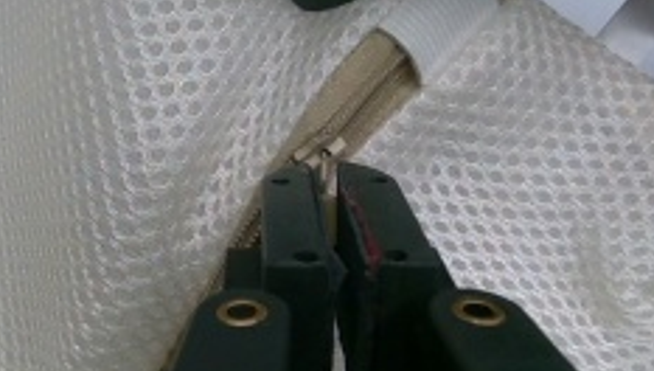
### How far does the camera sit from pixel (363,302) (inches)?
approximately 3.2 inches

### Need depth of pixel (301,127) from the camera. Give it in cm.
approximately 13.6 centimetres

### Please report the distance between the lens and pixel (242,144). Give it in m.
approximately 0.134 metres

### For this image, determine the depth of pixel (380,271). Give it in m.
approximately 0.077 metres

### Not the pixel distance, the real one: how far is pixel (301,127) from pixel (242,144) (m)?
approximately 0.014 metres

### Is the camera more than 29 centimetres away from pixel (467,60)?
nope

